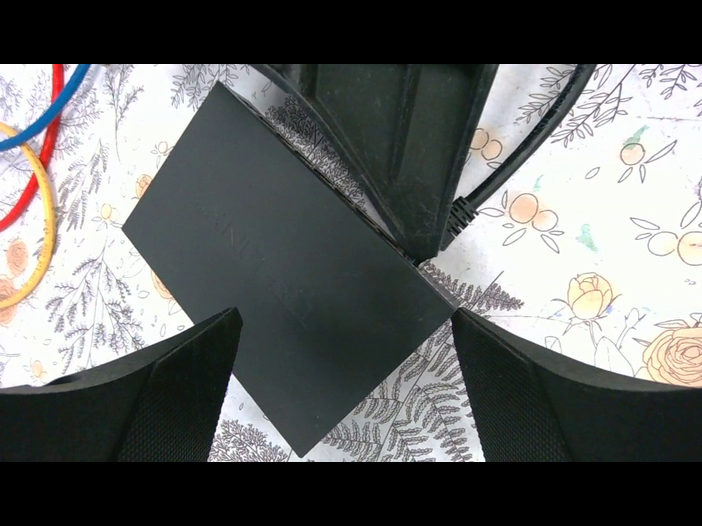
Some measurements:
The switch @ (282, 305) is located 0.034 m from the end effector's fingertips.
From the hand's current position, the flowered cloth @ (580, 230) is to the right.
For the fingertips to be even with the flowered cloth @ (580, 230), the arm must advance 0.023 m.
